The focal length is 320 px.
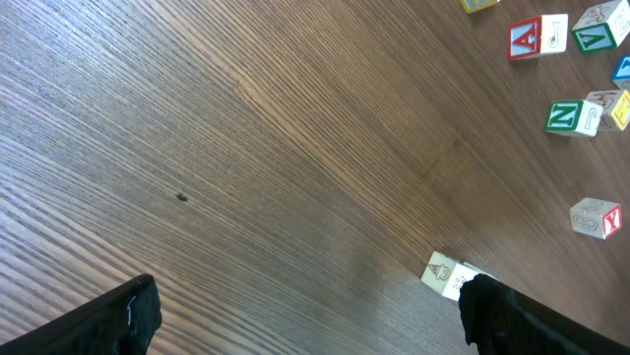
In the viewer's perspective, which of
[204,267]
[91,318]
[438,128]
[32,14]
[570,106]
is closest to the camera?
[91,318]

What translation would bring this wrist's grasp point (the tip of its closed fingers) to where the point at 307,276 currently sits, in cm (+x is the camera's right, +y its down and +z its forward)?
(-0.5, 4.2, 15.3)

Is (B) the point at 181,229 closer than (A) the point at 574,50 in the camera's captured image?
Yes

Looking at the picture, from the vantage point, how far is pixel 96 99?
0.592 ft

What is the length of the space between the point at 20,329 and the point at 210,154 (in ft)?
0.490

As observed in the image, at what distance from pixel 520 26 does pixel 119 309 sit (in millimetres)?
333

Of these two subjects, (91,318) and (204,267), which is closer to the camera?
(91,318)

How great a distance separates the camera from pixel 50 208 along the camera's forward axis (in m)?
0.181

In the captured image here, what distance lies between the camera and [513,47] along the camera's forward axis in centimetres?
27.7

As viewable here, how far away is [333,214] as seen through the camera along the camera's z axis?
0.247m

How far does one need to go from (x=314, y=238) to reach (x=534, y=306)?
181mm

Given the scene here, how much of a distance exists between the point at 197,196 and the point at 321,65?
123 millimetres

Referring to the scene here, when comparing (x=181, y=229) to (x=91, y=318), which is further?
(x=181, y=229)

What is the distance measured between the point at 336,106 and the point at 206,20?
0.330ft

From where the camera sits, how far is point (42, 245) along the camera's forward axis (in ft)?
0.600

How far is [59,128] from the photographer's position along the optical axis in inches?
6.95

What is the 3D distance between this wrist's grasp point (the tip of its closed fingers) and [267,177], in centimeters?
13.7

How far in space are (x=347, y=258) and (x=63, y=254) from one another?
0.191 metres

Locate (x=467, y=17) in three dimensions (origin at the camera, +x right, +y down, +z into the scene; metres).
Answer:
(0.125, -0.133, 0.261)

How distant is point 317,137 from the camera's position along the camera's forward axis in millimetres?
232

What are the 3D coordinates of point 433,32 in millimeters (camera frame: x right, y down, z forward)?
(94, -116, 252)

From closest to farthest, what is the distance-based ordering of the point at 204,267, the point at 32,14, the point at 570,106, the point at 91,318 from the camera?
the point at 91,318 → the point at 32,14 → the point at 204,267 → the point at 570,106

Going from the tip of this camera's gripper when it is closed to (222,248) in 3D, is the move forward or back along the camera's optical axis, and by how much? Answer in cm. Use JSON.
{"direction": "forward", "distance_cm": 12.5}

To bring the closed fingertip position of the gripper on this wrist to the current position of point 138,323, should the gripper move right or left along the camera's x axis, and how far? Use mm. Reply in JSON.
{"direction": "left", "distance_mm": 47}

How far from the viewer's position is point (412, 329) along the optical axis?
0.977ft

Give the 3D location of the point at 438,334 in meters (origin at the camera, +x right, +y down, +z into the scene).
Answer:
(0.121, 0.153, 0.311)

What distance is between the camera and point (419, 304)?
0.969 feet
